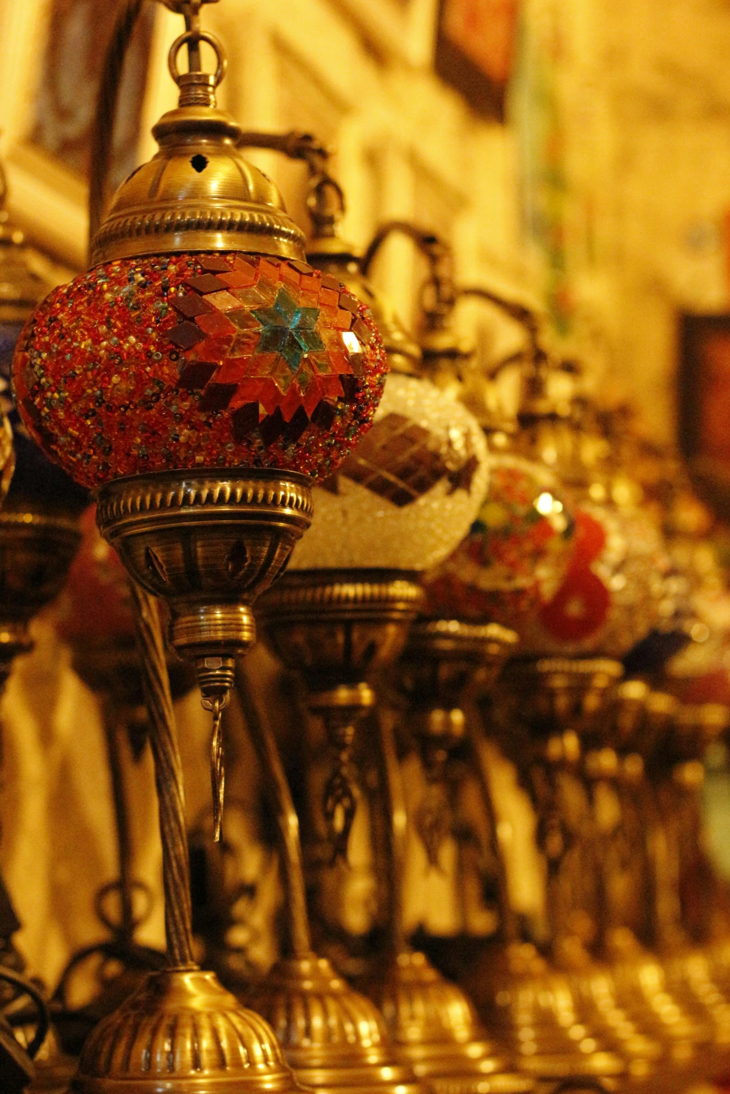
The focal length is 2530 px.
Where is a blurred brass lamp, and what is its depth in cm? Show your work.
Position in the image: (369, 516)
Edge pixels: (325, 155), (342, 855)
Apparent size = sqrt((342 - 325)^2 + (855 - 155)^2) = 700 px
True size: about 29.5 cm
Distance = focal length * true size / apparent size = 2530 * 29.5 / 700 = 106.6 cm
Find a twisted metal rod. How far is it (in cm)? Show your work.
Position in the image: (167, 778)
Edge pixels: (140, 588), (186, 965)
Apparent size = sqrt((186 - 140)^2 + (965 - 588)^2) = 380 px
True size: about 14.8 cm
Distance = focal length * true size / apparent size = 2530 * 14.8 / 380 = 98.5 cm
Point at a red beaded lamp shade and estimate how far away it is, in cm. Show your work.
Position in the image: (199, 375)
Edge pixels: (188, 30), (210, 698)
Apparent size = sqrt((210 - 188)^2 + (698 - 30)^2) = 668 px
True size: about 23.6 cm
Distance = focal length * true size / apparent size = 2530 * 23.6 / 668 = 89.4 cm
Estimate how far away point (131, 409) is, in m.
0.876
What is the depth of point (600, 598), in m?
1.302
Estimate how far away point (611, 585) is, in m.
1.306
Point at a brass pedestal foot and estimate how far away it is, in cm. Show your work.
Position in the image: (539, 1016)
Edge pixels: (483, 958), (596, 1077)
Apparent size = sqrt((596 - 483)^2 + (1077 - 958)^2) = 164 px
True size: about 8.7 cm
Distance = focal length * true size / apparent size = 2530 * 8.7 / 164 = 134.2 cm
